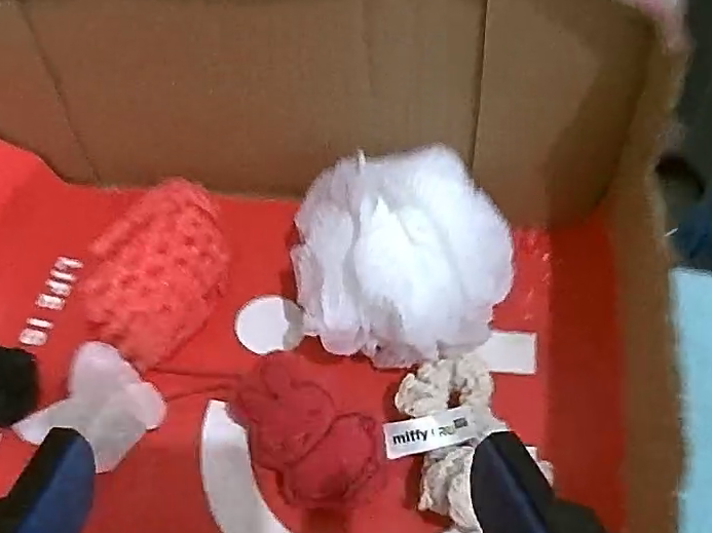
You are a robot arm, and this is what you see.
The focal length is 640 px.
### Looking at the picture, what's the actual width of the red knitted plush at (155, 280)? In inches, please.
2.9 inches, roughly.

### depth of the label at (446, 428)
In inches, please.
It's 8.7 inches away.

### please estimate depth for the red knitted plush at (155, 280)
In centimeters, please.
25.9 centimeters.

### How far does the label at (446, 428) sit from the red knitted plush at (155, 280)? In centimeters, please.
That's roughly 13.0 centimeters.

